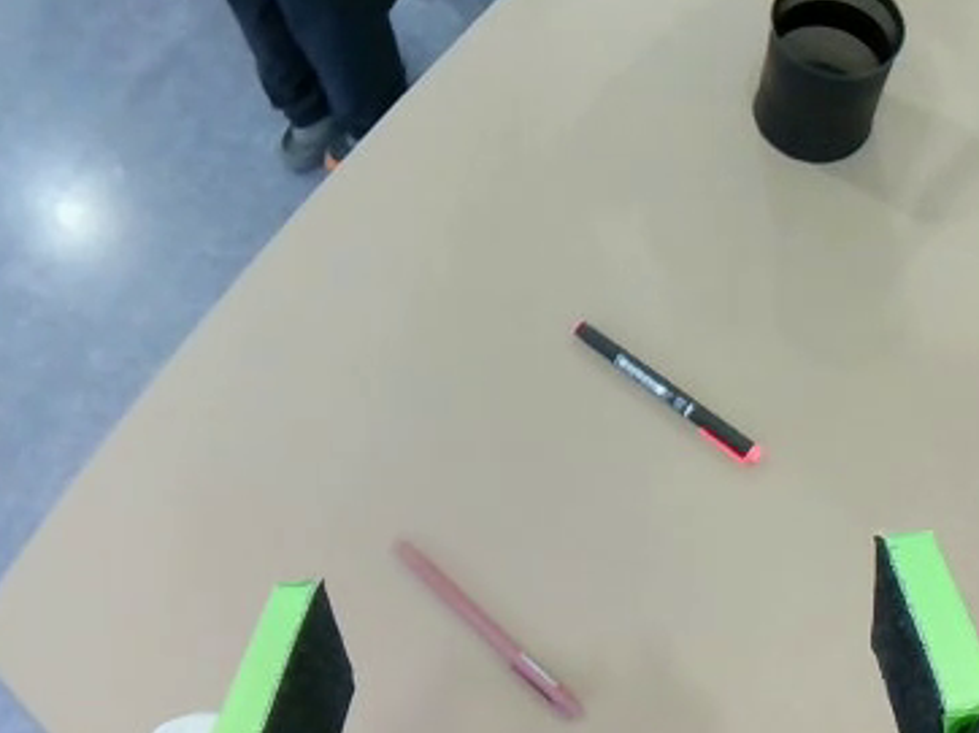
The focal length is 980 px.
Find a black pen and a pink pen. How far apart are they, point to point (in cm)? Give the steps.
Black pen: at (715, 431), depth ≈ 56.5 cm
Pink pen: at (528, 669), depth ≈ 52.0 cm
Difference in the image plane ≈ 16.8 cm
Depth difference = 56.5 - 52.0 = 4.5 cm
Total distance = √(difference in the image plane² + depth difference²) = √(16.8² + 4.5²) = 17.4 cm
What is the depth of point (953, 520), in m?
0.545
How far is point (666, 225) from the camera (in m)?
0.625
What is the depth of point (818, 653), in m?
0.521
